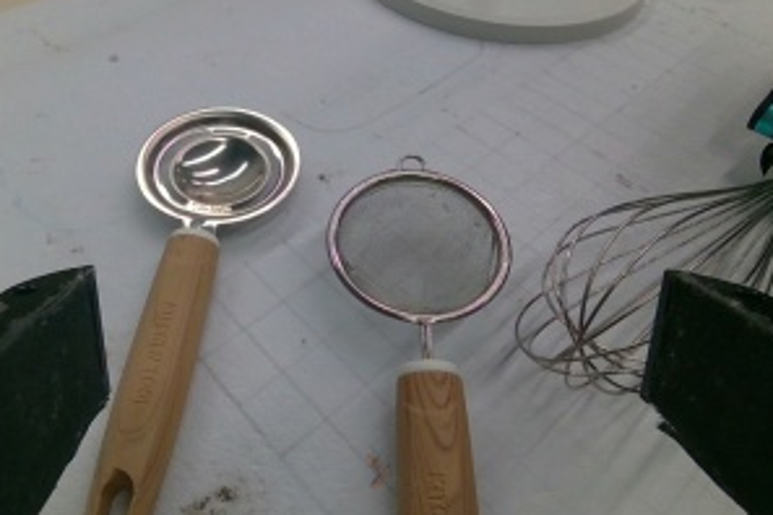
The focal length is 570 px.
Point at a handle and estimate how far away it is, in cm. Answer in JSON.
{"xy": [438, 500], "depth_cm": 15.7}
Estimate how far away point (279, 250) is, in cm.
24.1
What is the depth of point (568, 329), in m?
0.22
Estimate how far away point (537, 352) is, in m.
0.21
